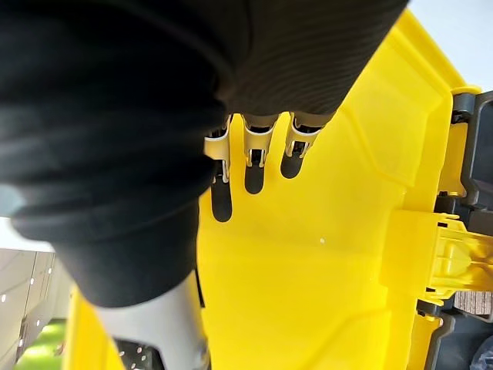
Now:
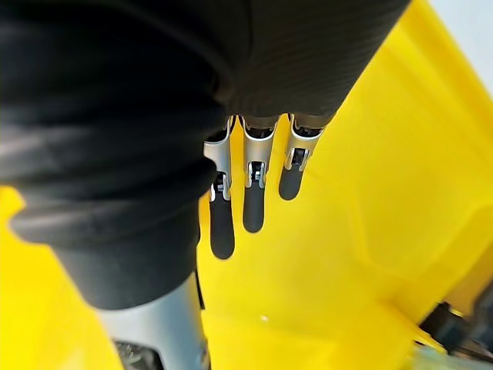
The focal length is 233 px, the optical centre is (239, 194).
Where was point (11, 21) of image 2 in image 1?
on the gripper
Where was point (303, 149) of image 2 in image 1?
moved
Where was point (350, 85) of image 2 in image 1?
on the gripper
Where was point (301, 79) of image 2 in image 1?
on the gripper
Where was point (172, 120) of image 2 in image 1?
on the gripper
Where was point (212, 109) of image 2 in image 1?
on the gripper
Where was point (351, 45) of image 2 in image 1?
on the gripper
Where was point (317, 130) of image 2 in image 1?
on the gripper
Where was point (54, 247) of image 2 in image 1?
on the gripper
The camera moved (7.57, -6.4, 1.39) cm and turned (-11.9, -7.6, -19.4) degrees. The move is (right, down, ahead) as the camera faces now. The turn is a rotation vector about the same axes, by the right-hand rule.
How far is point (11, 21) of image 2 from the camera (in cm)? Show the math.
Same point in image 1: it moves with the camera, so can't triangulate
Estimated depth ≈ 3.4 cm
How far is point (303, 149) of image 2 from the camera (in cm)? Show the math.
Same point in image 1: it moved, so can't triangulate
Estimated depth ≈ 13.0 cm
